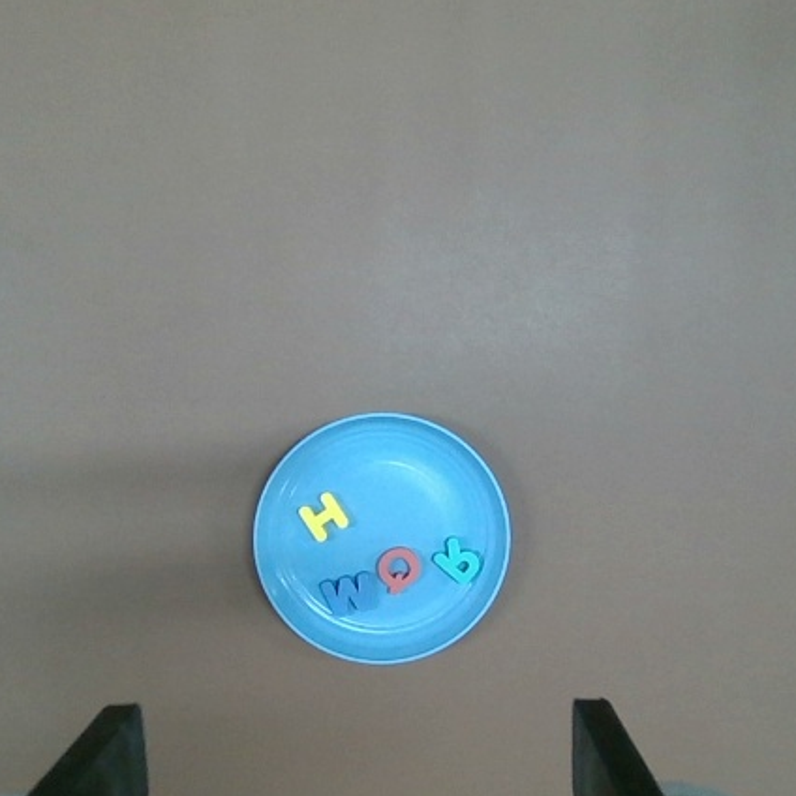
**how wide the blue plate at (x=380, y=526) is (centimeters)? Digits only.**
19.6

**From the camera, how far is the blue plate at (x=380, y=526) (centimeters)? Digits only.**
57.6

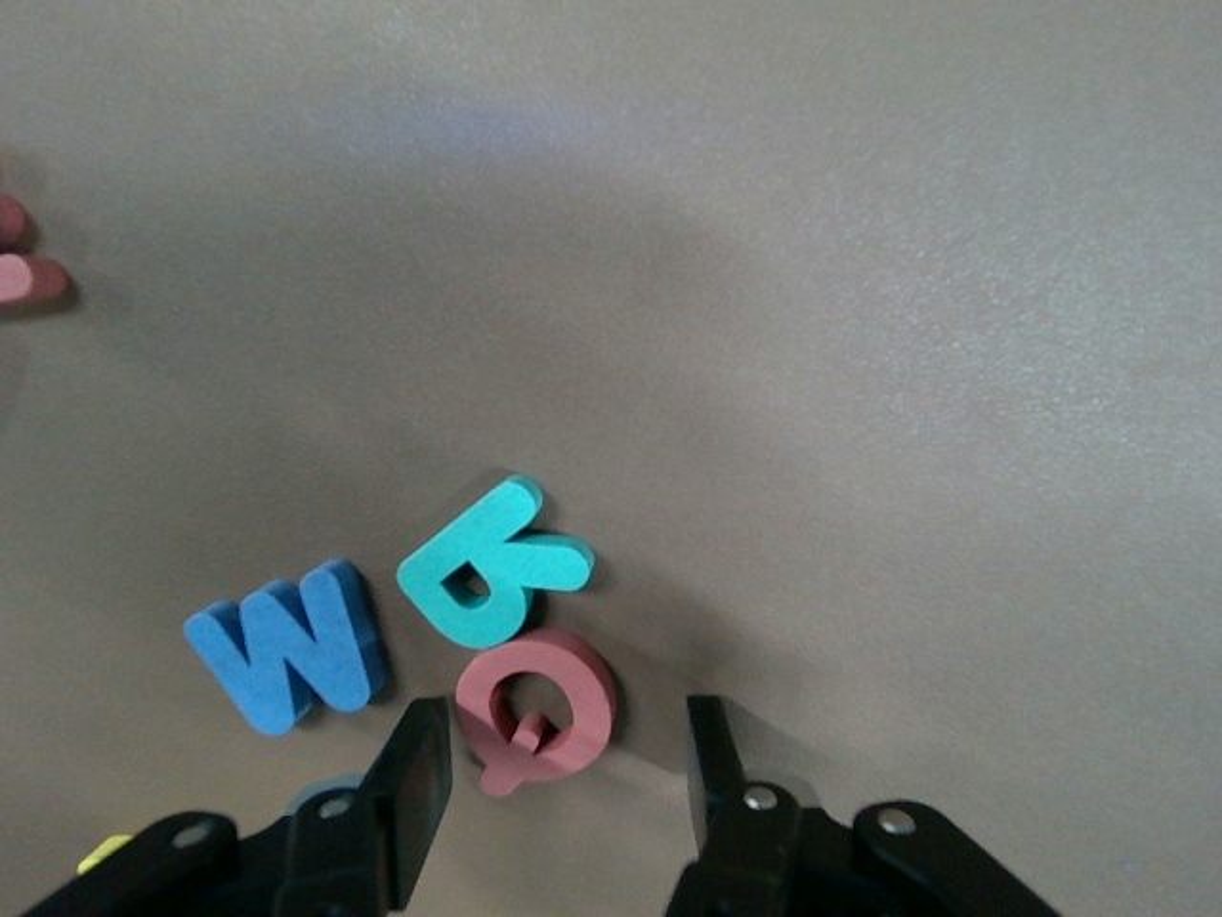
**how wide the blue foam letter at (x=291, y=640) is (centimeters)? Digits only.**
3.5

**From the camera, how far is the blue foam letter at (x=291, y=640) (centimeters)? Digits only.**
15.2

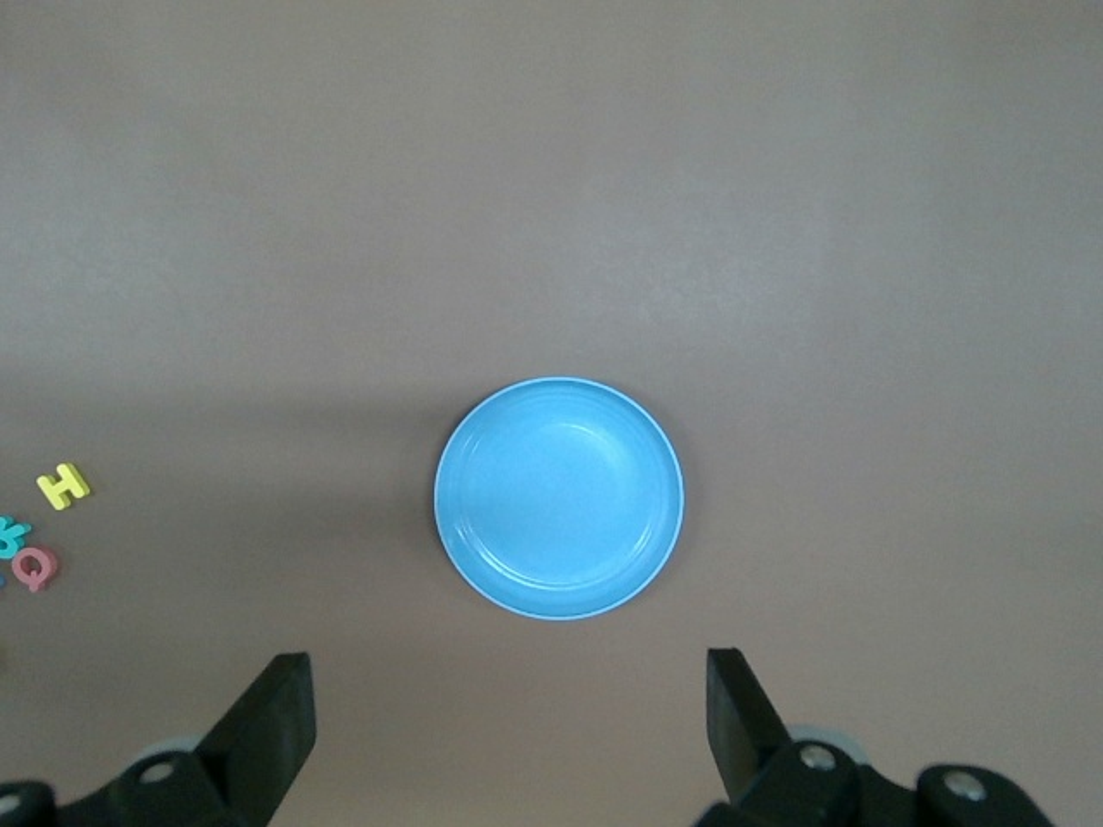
**From the camera, how far is the blue plate at (x=560, y=500) (centimeters)? Digits only.**
54.6

